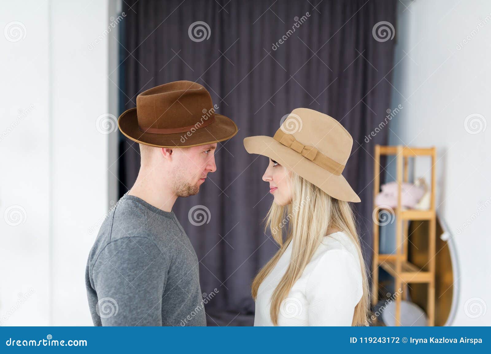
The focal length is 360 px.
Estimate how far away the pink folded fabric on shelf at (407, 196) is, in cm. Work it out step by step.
Endpoints: (378, 193), (422, 197)
True size ≈ 28.3 cm
Size in pixels = sqrt((422 - 378)^2 + (197 - 193)^2) = 44 px
Depth = focal length * true size / size in pixels = 360 * 28.3 / 44 = 231.5 cm
